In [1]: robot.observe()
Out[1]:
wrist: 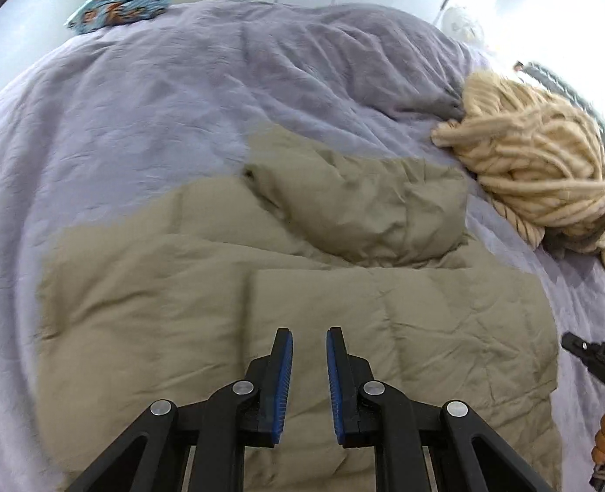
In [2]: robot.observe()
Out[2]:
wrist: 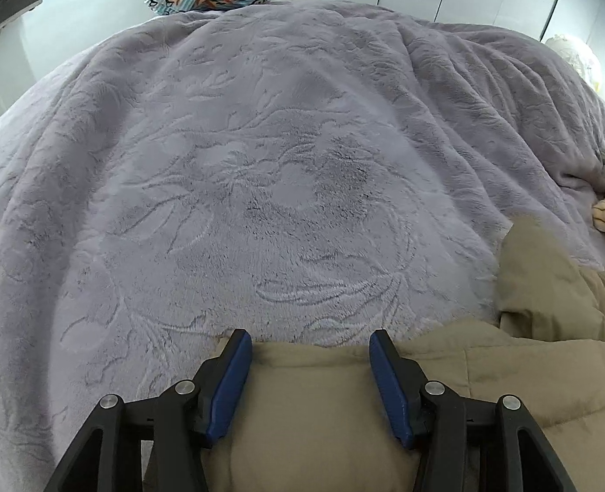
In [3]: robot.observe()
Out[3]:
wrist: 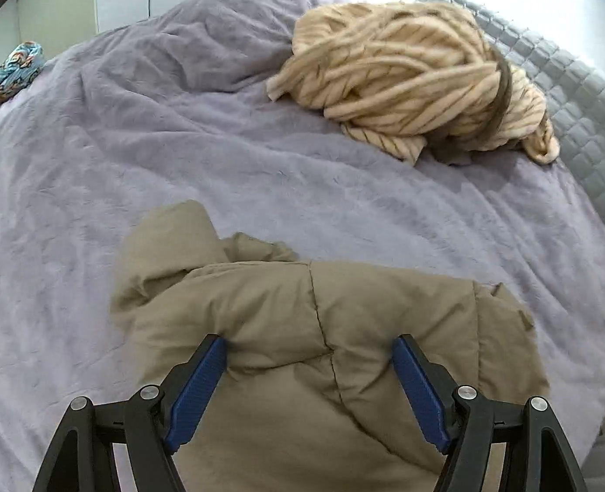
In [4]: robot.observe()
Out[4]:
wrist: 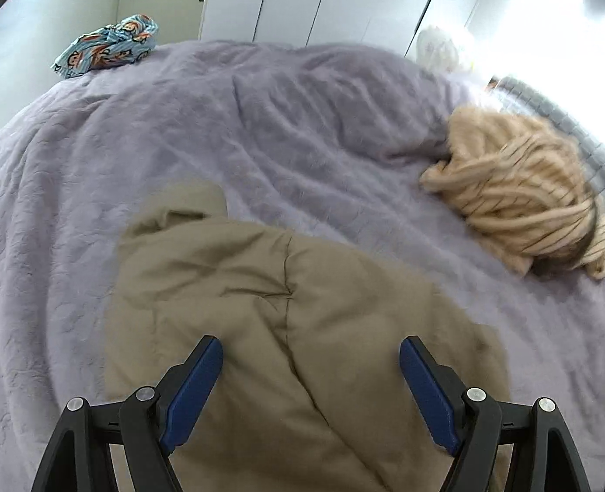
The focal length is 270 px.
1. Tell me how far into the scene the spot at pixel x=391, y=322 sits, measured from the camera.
5.5in
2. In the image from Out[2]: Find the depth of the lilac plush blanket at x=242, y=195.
5.7in
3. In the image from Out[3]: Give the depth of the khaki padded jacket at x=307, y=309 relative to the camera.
4.8in
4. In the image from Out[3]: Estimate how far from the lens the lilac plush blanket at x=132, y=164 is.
12.2in
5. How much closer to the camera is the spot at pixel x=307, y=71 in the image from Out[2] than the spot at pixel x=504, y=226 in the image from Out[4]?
7.3in
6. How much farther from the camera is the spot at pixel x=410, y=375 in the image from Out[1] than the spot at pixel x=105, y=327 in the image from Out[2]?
2.1in
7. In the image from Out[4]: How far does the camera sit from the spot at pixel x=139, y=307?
5.8in
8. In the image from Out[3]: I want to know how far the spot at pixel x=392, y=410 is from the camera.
4.0in
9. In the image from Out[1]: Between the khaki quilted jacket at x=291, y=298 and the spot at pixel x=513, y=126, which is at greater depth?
the spot at pixel x=513, y=126
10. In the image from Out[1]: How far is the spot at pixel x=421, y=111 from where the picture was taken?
18.9in
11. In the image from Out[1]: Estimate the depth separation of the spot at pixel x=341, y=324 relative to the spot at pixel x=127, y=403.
2.3in
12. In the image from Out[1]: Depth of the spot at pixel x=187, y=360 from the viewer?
5.3in
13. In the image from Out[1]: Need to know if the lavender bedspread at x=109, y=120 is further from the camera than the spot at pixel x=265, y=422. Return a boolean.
true
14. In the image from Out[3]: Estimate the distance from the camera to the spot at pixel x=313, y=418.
4.1in
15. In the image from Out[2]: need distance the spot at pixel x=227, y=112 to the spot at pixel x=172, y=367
6.8in
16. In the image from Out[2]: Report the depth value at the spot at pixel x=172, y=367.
3.8in
